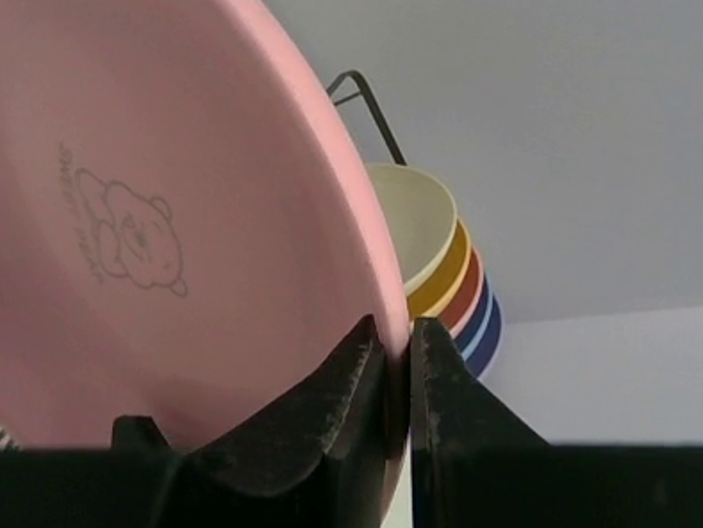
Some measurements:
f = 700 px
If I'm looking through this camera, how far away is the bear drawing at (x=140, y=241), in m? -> 0.189 metres
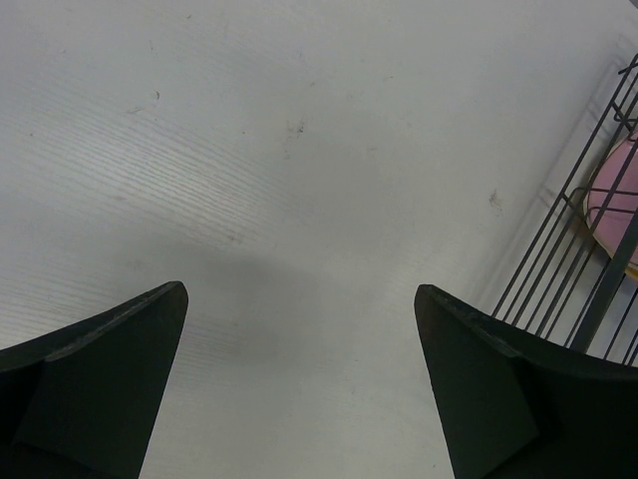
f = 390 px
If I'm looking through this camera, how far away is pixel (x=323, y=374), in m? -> 0.297 metres
